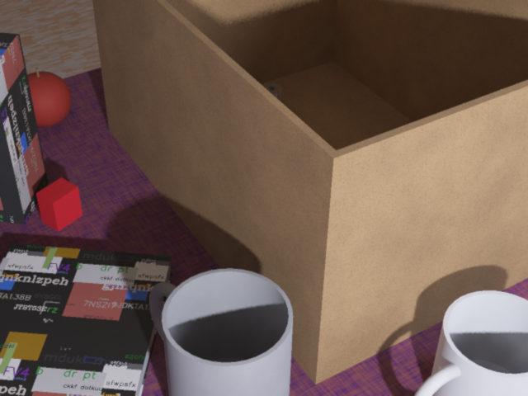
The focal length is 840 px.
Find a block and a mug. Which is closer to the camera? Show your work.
Block: at (59, 204), depth: about 77.4 cm
Mug: at (224, 333), depth: about 64.9 cm
Comparison: 64.9 < 77.4
Answer: mug
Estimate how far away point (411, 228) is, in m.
0.603
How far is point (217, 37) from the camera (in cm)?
91.5
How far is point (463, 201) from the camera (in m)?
0.620
